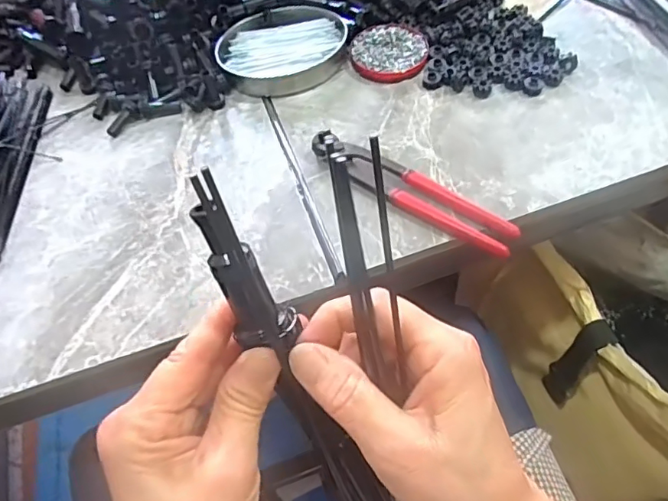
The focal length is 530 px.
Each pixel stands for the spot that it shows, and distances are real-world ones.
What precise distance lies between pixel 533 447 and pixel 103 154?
48.9cm

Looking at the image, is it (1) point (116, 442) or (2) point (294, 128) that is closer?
(1) point (116, 442)

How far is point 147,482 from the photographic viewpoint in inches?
8.36

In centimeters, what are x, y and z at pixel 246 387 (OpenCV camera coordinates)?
(-3.8, 6.0, 23.0)

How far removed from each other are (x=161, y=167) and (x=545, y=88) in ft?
1.245

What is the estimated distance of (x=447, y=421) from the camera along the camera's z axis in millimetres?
211

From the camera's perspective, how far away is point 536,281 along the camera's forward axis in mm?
636

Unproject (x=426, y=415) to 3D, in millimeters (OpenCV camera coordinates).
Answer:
(40, 71, 218)

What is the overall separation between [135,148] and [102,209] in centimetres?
7.6

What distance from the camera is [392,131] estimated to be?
1.659 ft

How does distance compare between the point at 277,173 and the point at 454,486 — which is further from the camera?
the point at 277,173

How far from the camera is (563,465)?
25.99 inches

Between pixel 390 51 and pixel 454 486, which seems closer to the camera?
pixel 454 486

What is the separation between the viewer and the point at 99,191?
0.496 metres

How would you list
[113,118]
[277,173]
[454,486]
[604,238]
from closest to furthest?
[454,486]
[277,173]
[113,118]
[604,238]

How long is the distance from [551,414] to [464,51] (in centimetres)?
44.9

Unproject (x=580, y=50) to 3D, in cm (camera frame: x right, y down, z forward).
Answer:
(25.8, -20.9, 54.2)

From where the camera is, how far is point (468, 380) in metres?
0.216

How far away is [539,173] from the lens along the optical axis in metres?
0.458

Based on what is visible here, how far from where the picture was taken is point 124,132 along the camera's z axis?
0.537 meters

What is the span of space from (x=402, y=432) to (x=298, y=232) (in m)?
0.264

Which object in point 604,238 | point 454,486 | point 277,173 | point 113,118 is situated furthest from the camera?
point 604,238

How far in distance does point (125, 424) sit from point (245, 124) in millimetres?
371
